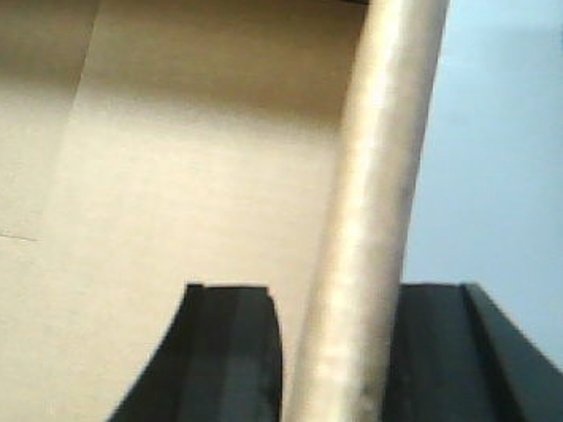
**Find out if pixel (246, 178) is farther than 20 cm from the camera
(Y/N)**
Y

**Please identify which of pixel (448, 297) and pixel (167, 94) is nearest the camera. Reply in plain English.**
Should be pixel (448, 297).

**From where this photo was taken, how far away is pixel (273, 49)? I need it in cm. No need to be exact. Reply in plain English.**
Maybe 32 cm.

**What's the distance to pixel (527, 365) from the camera position? I need it in cm. No need to be exact. Reply in plain English.**
Close to 9 cm.

**What distance is pixel (146, 340) from the camera at? I need it in cm. No need to be exact. Reply in plain English.**
Close to 31 cm.

**please estimate depth for pixel (271, 175)
I need it in cm. No need to be exact. Reply in plain English.**
31 cm or so.

**Length of the straight line joining pixel (448, 297) and pixel (167, 94)? I need it in cm. No need to be exact. Reply in plain English.**
The distance is about 24 cm.

